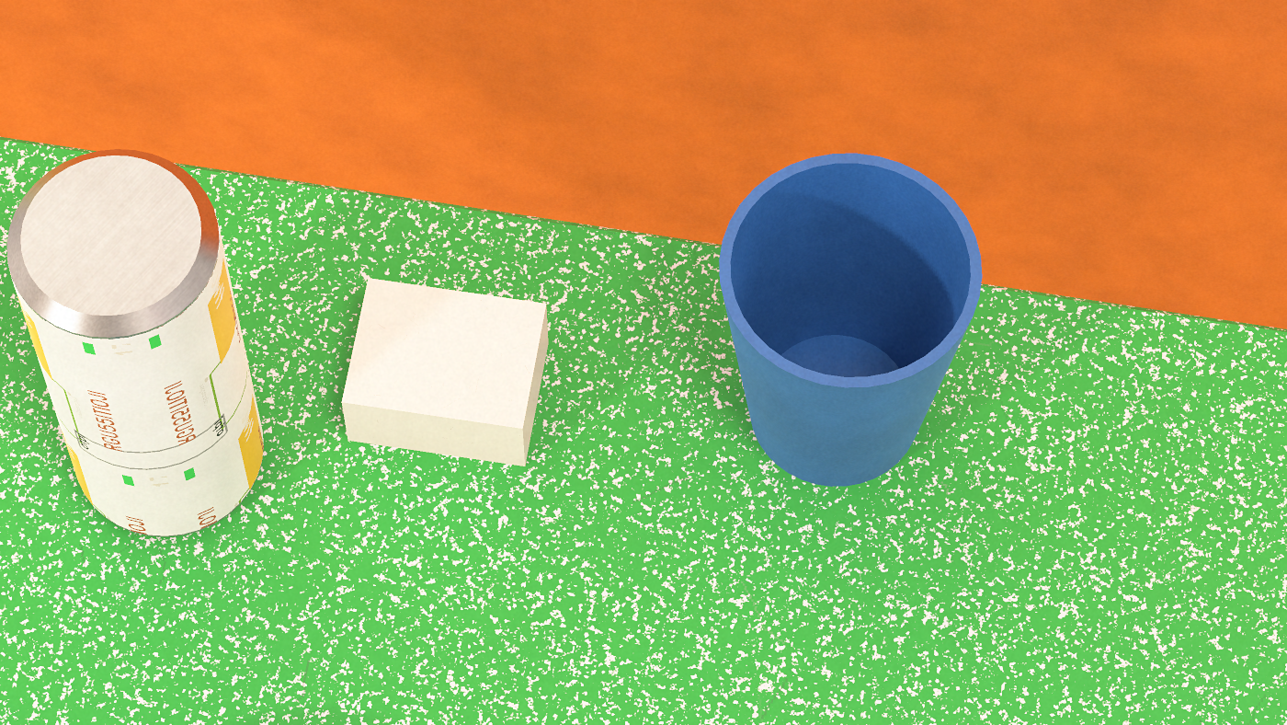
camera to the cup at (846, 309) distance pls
106.7 cm
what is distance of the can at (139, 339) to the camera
94.1 cm
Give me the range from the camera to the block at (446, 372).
104.9 cm
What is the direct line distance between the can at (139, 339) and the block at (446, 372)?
12.9 cm
